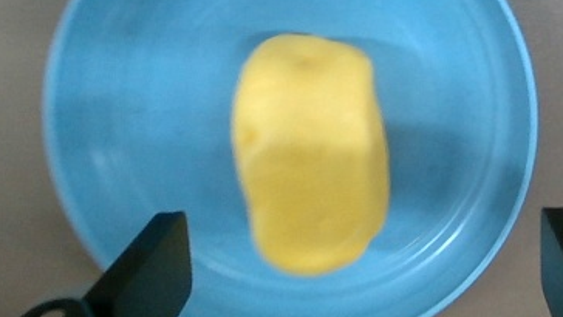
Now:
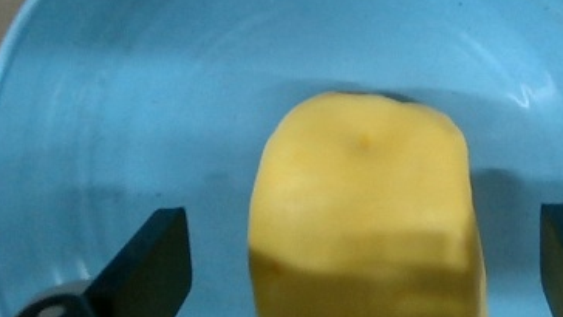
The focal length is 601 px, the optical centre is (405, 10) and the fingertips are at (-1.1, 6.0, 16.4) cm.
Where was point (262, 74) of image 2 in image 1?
[242, 29]
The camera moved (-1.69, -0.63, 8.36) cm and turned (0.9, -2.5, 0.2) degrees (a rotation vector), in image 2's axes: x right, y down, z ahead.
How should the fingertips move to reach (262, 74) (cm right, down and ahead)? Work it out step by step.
Match in image 1: (242, 29)
Lens distortion: small
Corrected for the turn = (242, 29) rotated by (-0.9, 2.5, -0.2) degrees = (270, 39)
Disparity in y = 39 - 74 = -35 px
Pixels from centre = 39 - 10 = 29 px
Depth = (focal length · move down - pixels from centre · move ahead) / disparity = (601 · (-0.63) - 29 · 8.36) / (-35) = (-378.63 - 242.44) / (-35) = -621.07 / (-35) = 17.7 cm
Right of the camera = (x - centre x) · depth / focal length = (262 - 405) · 17.7 / 601 = -4.2 cm
Down from the camera = (y - centre y) · depth / focal length = (74 - 10) · 17.7 / 601 = 1.9 cm
From the fingertips = (right, down, depth) - fingertips = (-4.2, 1.9, 17.7) - (-1.1, 6.0, 16.4) = (-3.1, -4.1, 1.3) cm
Between the fingers? no
